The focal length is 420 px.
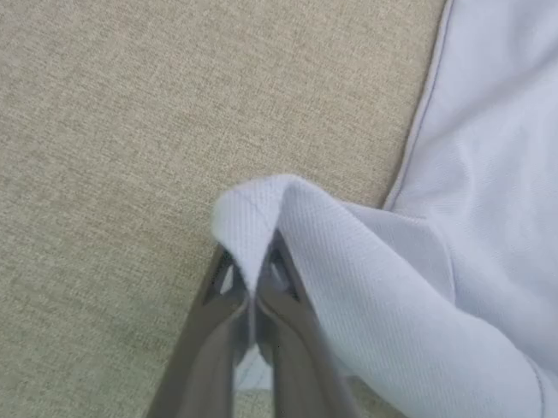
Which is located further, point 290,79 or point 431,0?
point 431,0

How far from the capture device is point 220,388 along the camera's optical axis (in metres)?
0.066

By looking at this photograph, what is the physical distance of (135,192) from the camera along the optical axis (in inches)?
5.70

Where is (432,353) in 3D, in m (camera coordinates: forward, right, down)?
(0.130, 0.046, 0.044)

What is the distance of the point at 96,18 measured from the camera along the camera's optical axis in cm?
16.4

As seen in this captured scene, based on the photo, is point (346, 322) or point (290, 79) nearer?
point (346, 322)

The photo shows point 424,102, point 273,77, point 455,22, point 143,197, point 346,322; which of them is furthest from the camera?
point 455,22

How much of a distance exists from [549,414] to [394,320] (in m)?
0.077

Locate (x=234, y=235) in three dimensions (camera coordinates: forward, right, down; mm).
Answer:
(91, -10, 6)

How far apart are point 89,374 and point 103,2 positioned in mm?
147

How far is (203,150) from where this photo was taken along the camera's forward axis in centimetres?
15.9

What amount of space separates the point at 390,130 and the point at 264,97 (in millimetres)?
61

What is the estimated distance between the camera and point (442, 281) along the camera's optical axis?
0.166 meters

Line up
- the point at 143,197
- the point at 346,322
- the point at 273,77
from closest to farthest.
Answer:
the point at 346,322, the point at 143,197, the point at 273,77

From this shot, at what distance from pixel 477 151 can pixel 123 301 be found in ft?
0.541

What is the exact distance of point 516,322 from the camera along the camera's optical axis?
179 millimetres

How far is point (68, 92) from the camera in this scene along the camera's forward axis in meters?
0.149

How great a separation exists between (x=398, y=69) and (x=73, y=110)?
0.153 metres

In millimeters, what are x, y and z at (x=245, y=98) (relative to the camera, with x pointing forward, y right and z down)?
(174, -14, -46)

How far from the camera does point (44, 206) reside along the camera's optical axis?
0.133m

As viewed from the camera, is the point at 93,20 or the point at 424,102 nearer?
the point at 93,20

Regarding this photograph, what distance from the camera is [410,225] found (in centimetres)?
16.4

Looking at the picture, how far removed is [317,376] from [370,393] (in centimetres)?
9.9
